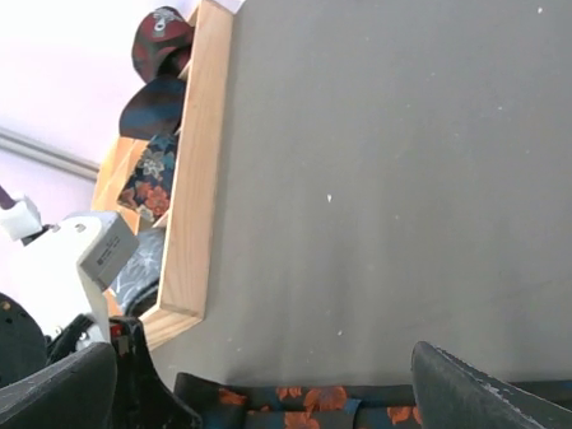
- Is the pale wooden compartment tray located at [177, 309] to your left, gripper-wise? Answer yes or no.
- Yes.
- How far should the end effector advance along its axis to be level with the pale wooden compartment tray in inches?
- About 8.3 inches.
